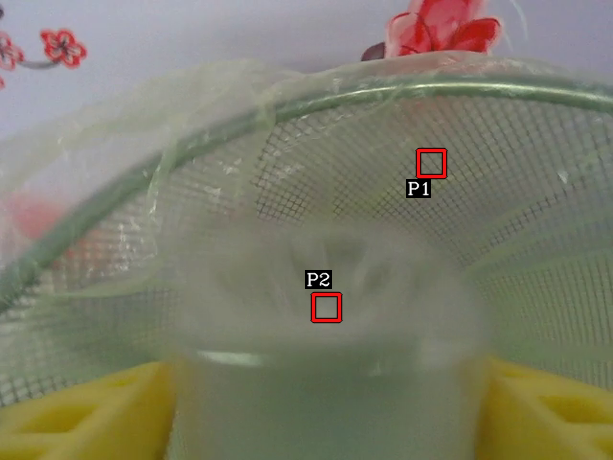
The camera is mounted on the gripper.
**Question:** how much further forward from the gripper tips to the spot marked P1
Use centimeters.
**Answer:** 7.6 cm along the approach axis.

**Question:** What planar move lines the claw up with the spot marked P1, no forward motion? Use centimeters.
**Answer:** 4.7 cm right and 3.4 cm up, then it's aligned.

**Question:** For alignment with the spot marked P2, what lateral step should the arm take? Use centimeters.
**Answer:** Roughly 0.4 cm right.

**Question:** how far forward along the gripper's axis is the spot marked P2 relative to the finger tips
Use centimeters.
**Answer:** Around 3.7 cm to go.

